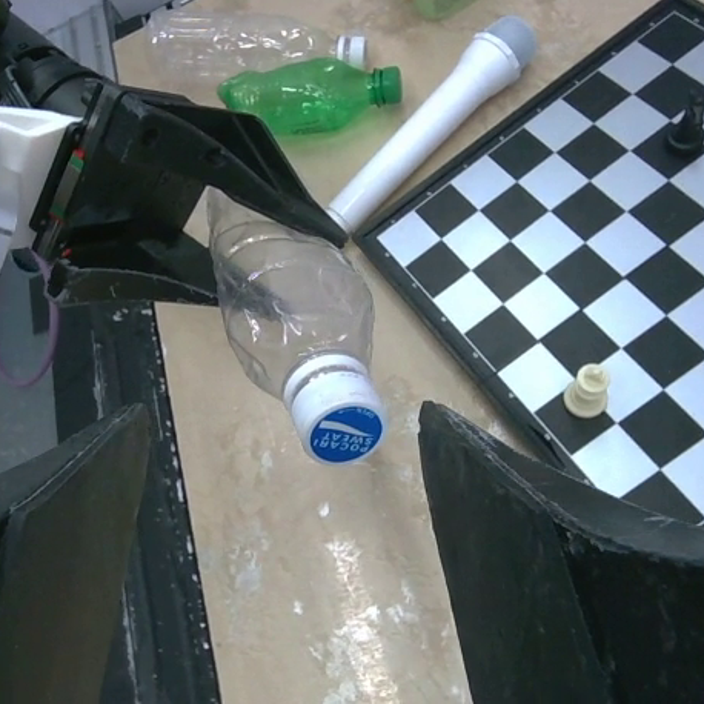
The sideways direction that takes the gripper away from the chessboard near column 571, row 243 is left.
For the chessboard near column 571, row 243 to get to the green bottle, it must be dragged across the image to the left.
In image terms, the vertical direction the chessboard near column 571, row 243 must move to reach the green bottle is up.
